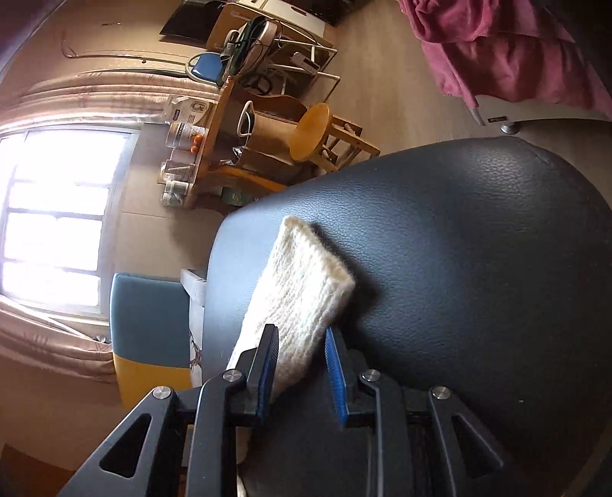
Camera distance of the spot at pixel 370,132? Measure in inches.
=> 31.1
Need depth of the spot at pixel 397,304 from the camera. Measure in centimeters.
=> 9.3
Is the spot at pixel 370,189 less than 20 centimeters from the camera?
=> Yes.
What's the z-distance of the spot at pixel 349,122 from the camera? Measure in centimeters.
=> 78.8
